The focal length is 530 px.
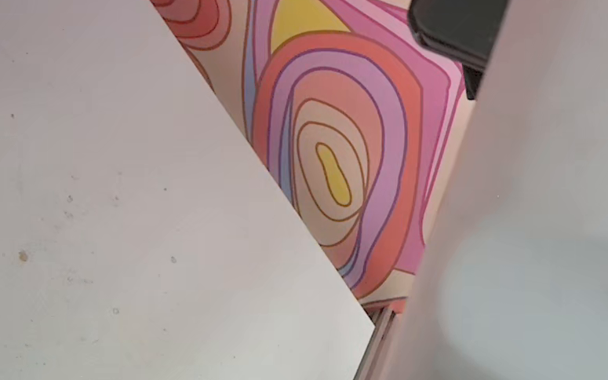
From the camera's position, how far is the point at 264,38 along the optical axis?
75.6cm

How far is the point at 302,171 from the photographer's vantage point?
806 millimetres

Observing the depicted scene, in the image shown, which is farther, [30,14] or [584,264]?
[30,14]

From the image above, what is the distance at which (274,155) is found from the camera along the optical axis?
32.07 inches

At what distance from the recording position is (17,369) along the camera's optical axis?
0.446 m

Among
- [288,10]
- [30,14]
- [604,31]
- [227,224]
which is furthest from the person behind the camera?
[288,10]

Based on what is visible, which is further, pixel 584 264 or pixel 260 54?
pixel 260 54

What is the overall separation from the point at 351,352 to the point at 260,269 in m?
0.168

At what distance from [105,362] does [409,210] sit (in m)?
0.412

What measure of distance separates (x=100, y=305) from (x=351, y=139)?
36.7cm

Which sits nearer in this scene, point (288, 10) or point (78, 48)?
point (78, 48)

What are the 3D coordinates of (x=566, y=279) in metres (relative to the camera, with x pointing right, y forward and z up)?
(0.031, 0.058, -0.010)

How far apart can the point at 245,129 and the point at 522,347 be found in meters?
0.771

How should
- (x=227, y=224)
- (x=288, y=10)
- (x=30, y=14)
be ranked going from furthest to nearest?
(x=288, y=10)
(x=227, y=224)
(x=30, y=14)

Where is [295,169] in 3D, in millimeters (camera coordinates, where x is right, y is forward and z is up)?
(-4, 809, 28)

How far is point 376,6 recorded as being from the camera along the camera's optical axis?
26.60 inches

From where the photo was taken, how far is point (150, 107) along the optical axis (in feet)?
2.128

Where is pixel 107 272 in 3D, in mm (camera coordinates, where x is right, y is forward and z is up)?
(-154, 525, -64)

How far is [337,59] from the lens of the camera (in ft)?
2.369

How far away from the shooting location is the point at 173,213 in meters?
0.604

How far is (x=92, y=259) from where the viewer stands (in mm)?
522

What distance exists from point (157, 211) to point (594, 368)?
55.8 cm

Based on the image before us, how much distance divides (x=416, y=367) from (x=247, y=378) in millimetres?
537
